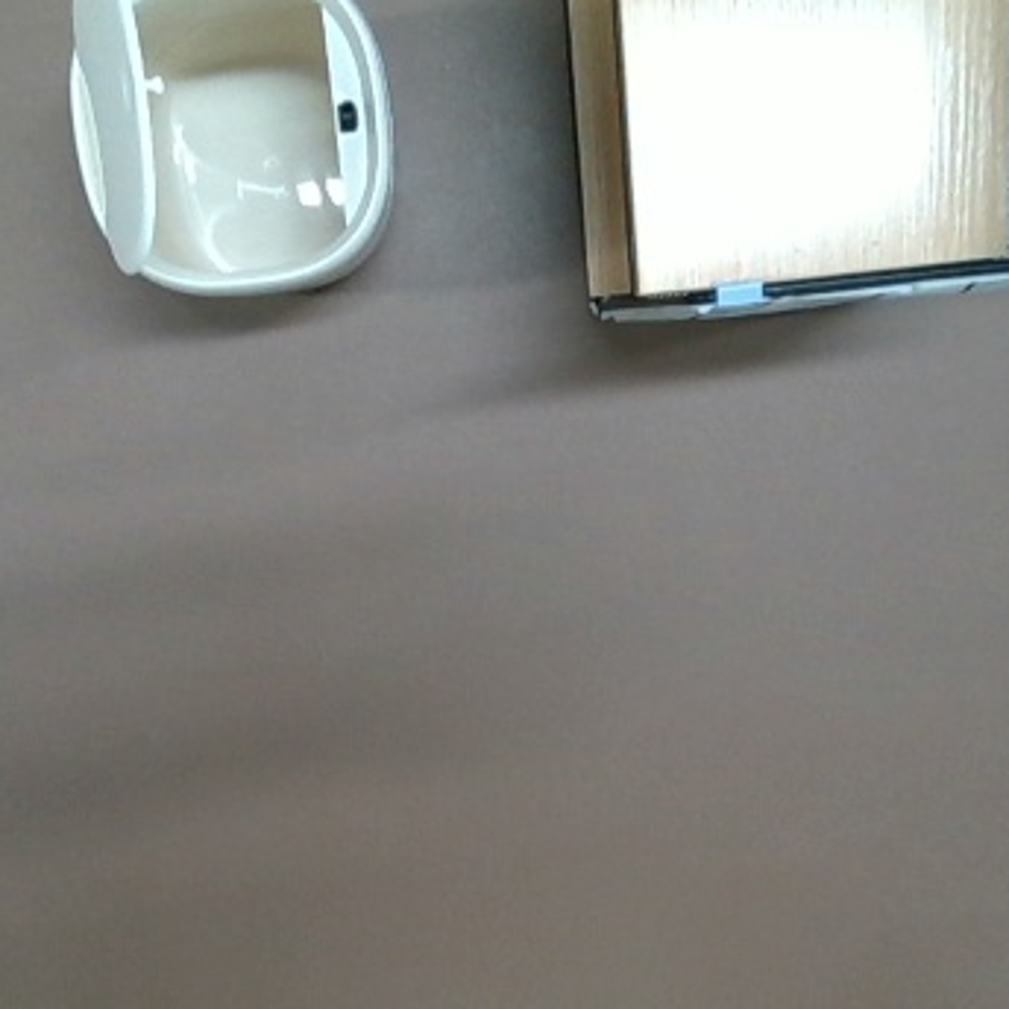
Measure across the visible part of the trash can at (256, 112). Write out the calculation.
Actual span ≈ 13.2 cm
Edges: (71, 112), (391, 112)
Span in pixels = 391 − 71 = 320 px
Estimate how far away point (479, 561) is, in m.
0.66
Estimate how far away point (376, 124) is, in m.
0.47
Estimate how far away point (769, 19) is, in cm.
43.2
